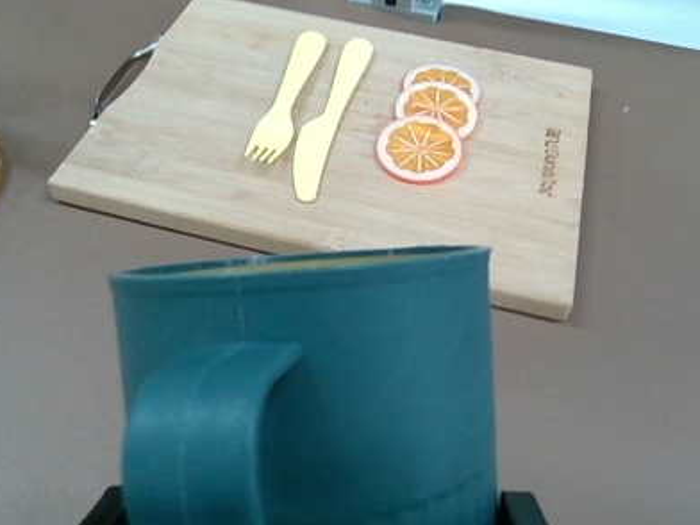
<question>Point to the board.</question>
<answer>(502,225)</answer>
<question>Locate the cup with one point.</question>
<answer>(306,466)</answer>
